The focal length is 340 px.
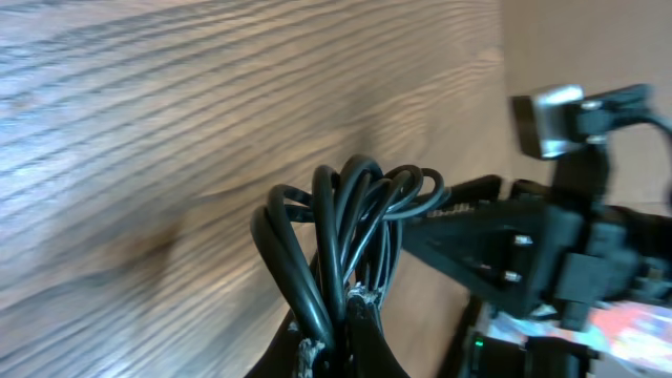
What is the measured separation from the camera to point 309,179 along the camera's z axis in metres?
0.239

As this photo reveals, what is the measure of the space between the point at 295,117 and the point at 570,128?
16.3 cm

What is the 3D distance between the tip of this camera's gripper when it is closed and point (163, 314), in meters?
0.103

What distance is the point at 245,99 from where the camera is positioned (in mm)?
193

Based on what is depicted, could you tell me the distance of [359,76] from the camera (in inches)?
11.43

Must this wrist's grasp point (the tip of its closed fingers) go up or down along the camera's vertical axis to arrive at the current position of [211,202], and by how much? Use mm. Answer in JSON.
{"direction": "up", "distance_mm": 27}

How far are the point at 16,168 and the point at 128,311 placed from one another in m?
0.069

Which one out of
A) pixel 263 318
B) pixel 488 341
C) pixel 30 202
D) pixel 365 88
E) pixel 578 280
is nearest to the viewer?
pixel 30 202

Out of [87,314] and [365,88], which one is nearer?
[87,314]

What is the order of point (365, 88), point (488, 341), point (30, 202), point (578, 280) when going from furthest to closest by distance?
point (488, 341)
point (365, 88)
point (578, 280)
point (30, 202)

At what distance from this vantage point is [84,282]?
0.431 ft

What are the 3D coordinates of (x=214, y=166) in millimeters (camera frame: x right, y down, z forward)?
(-64, -12, 178)

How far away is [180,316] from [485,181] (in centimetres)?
21.3

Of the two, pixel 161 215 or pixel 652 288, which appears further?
pixel 652 288

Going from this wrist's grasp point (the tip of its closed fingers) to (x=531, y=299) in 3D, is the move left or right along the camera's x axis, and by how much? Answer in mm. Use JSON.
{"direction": "right", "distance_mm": 106}

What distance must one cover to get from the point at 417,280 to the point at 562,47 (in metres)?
0.660

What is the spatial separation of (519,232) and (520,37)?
763mm

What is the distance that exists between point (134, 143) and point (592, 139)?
0.231 m

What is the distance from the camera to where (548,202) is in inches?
7.08

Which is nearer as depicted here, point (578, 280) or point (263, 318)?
point (578, 280)

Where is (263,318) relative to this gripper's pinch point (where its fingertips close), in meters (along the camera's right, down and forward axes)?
(-0.044, 0.044, 0.111)

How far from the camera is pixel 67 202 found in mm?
127

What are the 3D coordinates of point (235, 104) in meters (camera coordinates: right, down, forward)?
(-0.056, -0.047, 0.188)

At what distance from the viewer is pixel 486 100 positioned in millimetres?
664

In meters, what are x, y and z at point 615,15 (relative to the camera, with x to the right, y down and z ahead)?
(0.547, -0.343, 0.663)

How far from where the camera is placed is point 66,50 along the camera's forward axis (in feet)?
0.413

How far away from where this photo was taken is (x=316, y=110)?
0.804 feet
